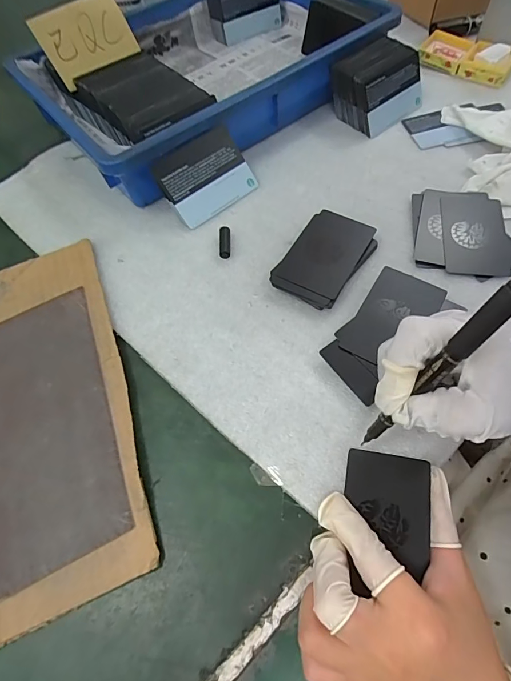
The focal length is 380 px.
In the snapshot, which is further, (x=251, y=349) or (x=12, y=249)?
(x=12, y=249)

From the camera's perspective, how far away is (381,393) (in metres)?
0.206

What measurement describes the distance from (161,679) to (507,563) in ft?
0.802

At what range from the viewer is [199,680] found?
21.0 cm

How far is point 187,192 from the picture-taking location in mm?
358

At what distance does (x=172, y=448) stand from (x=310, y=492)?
0.323 feet

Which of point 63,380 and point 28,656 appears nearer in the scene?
point 28,656

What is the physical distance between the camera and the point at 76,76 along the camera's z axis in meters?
0.408

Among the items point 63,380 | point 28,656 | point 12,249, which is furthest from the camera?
point 12,249

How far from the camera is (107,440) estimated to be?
27.2 cm

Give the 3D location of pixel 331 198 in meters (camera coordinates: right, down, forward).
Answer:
(0.074, -0.137, 0.364)

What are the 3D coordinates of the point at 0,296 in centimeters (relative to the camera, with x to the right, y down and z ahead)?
(-21.5, -3.8, 34.5)

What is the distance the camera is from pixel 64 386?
0.294 meters

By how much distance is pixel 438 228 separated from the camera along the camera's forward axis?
13.08 inches

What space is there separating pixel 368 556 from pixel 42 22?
0.522 m

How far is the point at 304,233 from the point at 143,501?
0.792 ft

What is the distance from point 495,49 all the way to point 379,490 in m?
0.519

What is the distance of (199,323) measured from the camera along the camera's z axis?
315 millimetres

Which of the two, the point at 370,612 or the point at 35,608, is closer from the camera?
the point at 370,612

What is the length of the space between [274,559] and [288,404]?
9.7 cm

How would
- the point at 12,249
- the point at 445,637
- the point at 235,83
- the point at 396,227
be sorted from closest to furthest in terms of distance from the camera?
the point at 445,637
the point at 396,227
the point at 12,249
the point at 235,83

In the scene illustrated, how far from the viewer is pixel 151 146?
332mm

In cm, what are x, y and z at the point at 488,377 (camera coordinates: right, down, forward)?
(11.9, 1.9, 18.6)
